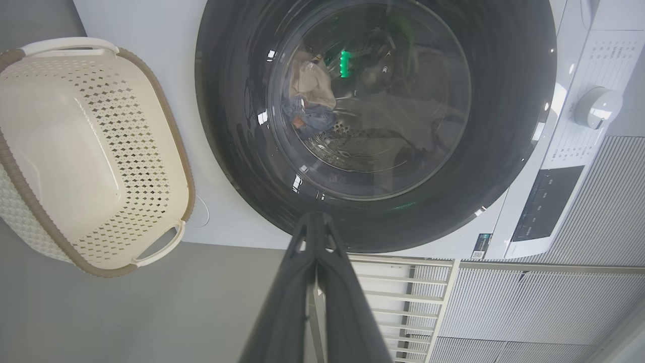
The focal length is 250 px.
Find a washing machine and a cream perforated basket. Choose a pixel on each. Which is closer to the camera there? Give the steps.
Washing machine: pixel (408, 116), depth ≈ 35.7 cm
Cream perforated basket: pixel (97, 194), depth ≈ 40.8 cm
Comparison: 35.7 < 40.8
Closer: washing machine
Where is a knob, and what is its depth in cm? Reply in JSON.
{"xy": [594, 116], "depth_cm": 29.9}
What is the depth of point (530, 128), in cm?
29.2
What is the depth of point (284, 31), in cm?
31.9
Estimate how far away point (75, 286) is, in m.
0.359
